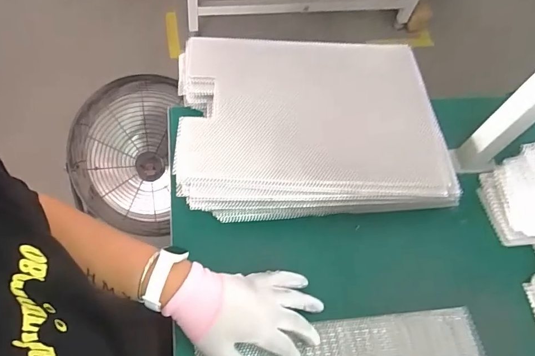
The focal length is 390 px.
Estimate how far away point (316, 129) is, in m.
0.508
